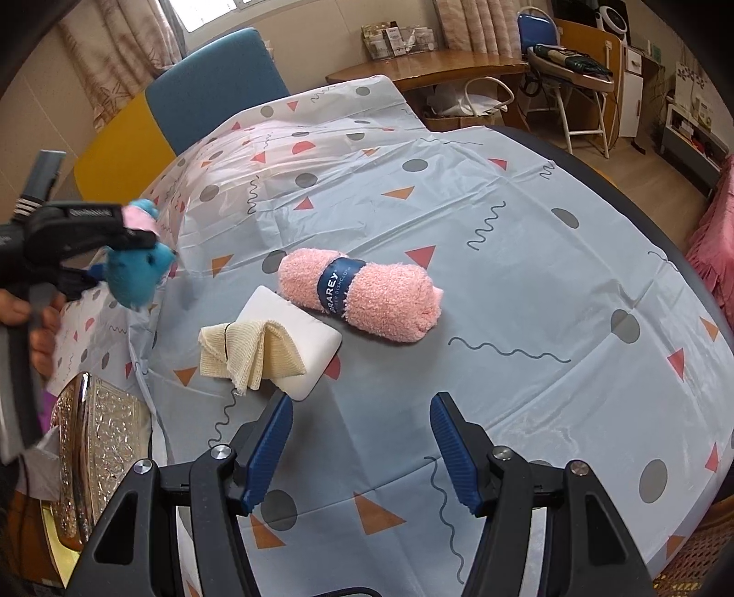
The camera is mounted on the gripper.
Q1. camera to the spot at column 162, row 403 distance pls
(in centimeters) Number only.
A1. 23.4

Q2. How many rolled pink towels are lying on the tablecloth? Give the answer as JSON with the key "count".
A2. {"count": 1}

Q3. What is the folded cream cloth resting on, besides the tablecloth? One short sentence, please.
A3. It is resting partly on a white, sponge-like block.

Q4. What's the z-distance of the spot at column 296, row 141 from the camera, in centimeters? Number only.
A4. 37.0

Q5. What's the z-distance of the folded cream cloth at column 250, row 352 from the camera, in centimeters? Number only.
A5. 15.4

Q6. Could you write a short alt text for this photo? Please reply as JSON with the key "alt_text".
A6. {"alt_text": "A robot gripper's view of a patterned tablecloth holding a rolled pink towel, a white block and a cream cloth, with another gripper at the left"}

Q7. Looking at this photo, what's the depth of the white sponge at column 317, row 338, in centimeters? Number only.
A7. 19.6

